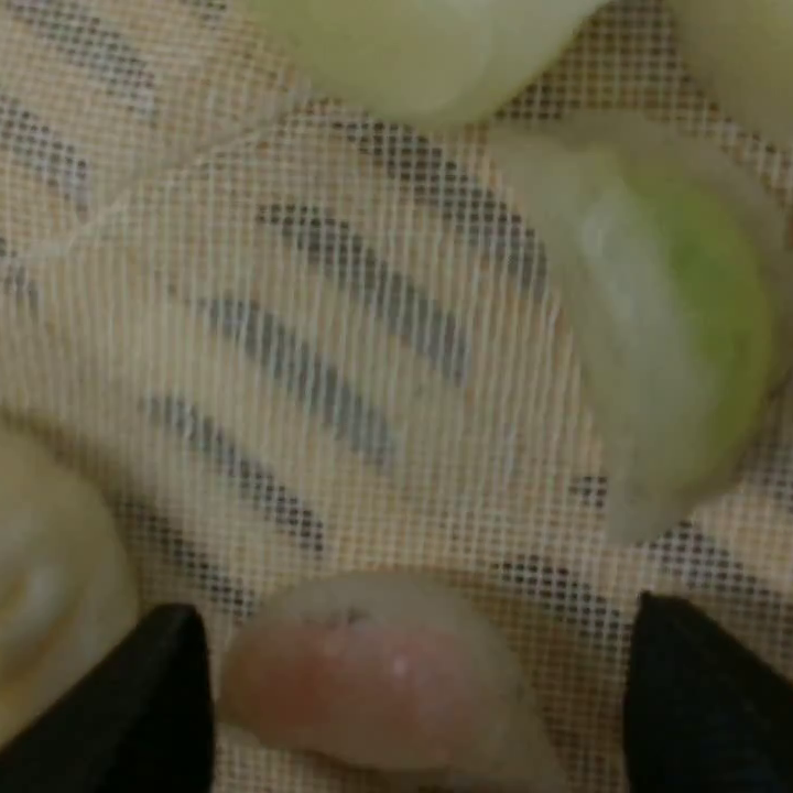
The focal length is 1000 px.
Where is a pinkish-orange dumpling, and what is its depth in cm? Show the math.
Pixel: (372, 679)
Opposite edges: (231, 643), (533, 701)
Span in the image = √((533 - 231)² + (701 - 643)²) = 308 px
Actual span ≈ 3.7 cm
Distance = focal length · actual span / span in the image = 1000 · 3.7 / 308 = 12.0 cm
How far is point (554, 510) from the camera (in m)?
0.12
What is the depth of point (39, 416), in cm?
12.7
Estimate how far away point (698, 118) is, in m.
0.11
